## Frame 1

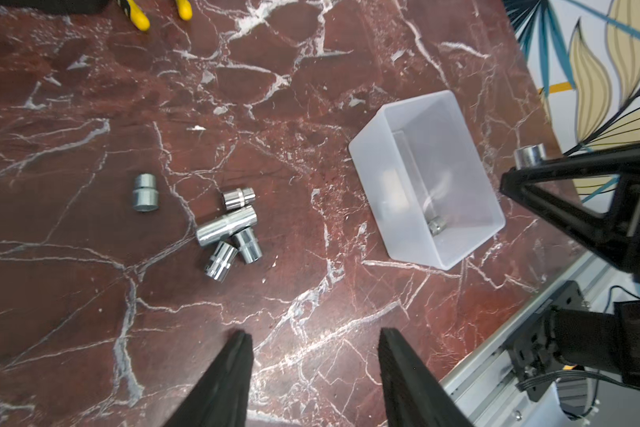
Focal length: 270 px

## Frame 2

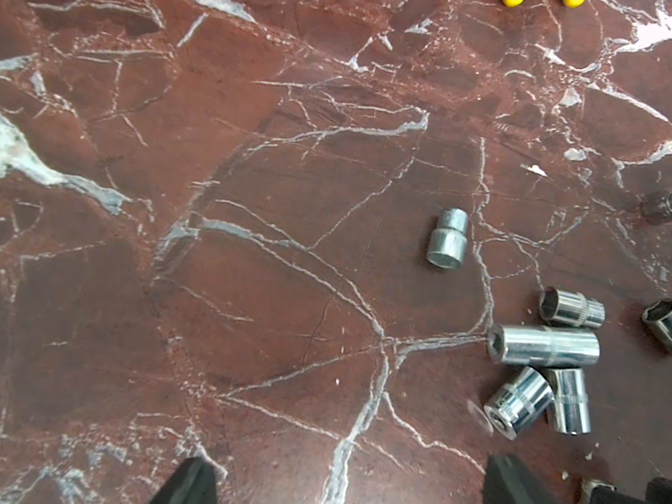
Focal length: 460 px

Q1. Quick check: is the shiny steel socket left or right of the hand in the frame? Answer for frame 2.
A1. right

